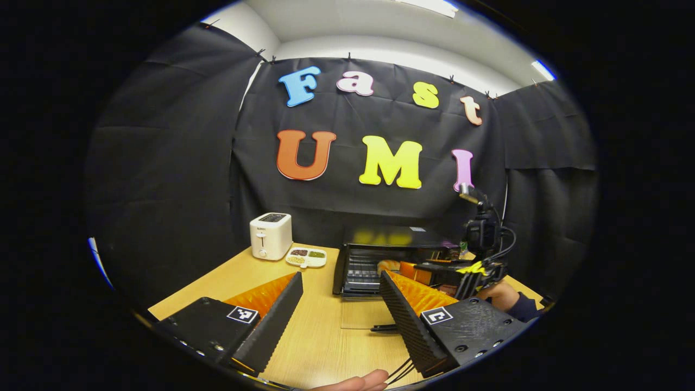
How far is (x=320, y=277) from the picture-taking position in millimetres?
491

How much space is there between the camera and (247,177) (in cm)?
76.9

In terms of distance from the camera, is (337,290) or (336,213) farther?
(336,213)

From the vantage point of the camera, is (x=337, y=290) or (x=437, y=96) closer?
(x=337, y=290)

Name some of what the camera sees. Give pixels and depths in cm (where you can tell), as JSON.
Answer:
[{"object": "oven", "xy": [380, 255]}, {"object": "white toaster", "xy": [270, 235], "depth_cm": 52.1}]

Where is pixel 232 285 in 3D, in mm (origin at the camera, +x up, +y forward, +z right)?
(-266, 340, -308)

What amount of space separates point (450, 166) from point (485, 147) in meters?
0.37

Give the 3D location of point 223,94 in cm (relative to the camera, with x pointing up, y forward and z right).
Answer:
(59.4, 54.7, -61.0)

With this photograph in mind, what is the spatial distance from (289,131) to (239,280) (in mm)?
794

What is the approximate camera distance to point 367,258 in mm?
574

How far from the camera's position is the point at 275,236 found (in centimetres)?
53.3

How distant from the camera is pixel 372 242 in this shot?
15.53 inches

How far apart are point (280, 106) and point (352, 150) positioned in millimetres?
512

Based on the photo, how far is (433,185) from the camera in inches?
33.25

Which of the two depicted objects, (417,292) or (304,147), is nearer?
(417,292)

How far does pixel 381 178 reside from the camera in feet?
2.81

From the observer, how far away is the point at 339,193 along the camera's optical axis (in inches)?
33.23

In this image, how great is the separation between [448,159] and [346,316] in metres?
0.97
